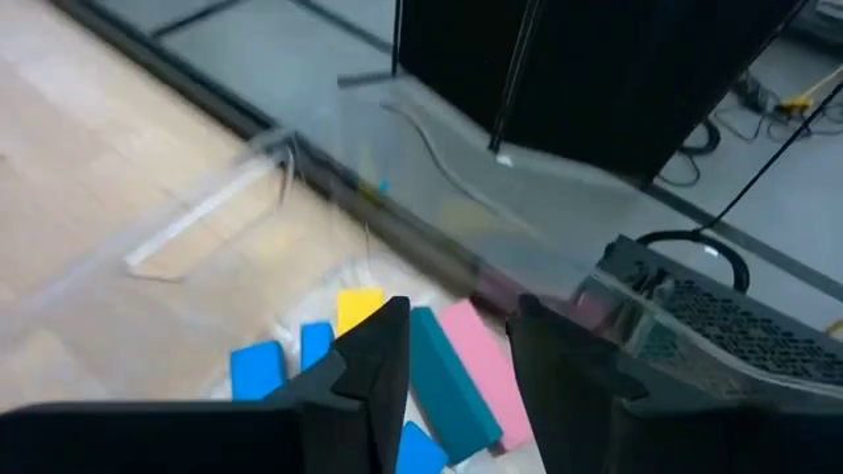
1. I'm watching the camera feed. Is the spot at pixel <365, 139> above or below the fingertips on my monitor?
Above.
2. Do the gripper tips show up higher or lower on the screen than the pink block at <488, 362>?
Higher.
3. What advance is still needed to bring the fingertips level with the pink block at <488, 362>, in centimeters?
8.5 centimeters.
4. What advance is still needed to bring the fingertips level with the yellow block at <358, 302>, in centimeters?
10.6 centimeters.
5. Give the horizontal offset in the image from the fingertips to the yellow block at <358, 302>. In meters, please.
Left 0.046 meters.
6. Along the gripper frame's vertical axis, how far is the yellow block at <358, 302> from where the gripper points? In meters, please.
Down 0.056 meters.
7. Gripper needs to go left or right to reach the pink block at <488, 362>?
Right.
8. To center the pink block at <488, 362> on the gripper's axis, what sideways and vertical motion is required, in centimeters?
Right 2.1 centimeters, down 7.9 centimeters.
